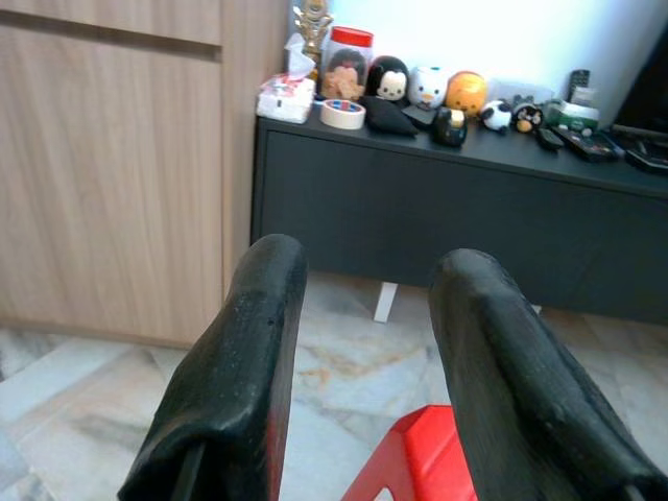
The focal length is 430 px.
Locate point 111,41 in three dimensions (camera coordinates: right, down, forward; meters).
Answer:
(-0.318, -0.296, 0.599)

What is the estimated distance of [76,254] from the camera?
0.813 meters

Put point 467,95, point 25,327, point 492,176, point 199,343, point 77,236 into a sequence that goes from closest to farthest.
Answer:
point 199,343 < point 77,236 < point 492,176 < point 25,327 < point 467,95

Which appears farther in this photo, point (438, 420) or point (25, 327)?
point (25, 327)

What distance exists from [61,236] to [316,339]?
645 millimetres

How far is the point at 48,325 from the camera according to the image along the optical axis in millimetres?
929

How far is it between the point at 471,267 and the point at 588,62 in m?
1.324

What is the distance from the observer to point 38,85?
0.638 metres

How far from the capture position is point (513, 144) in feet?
3.182

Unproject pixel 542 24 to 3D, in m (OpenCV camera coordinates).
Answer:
(0.537, -0.579, 1.078)

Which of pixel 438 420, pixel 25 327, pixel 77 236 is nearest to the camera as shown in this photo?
pixel 438 420

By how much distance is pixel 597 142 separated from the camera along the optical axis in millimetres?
1040

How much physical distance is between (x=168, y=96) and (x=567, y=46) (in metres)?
1.031

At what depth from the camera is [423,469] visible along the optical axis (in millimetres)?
417

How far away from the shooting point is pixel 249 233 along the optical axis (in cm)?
96.5

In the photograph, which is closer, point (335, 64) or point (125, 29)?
point (125, 29)

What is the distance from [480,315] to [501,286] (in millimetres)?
10

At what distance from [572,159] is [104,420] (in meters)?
1.156

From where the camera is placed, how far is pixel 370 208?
3.028 feet

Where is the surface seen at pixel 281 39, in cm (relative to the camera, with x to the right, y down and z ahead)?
(-12.4, -49.2, 98.5)

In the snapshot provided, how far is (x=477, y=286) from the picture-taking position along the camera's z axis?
8.1 centimetres

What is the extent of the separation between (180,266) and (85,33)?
0.409m

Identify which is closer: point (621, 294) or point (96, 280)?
point (96, 280)
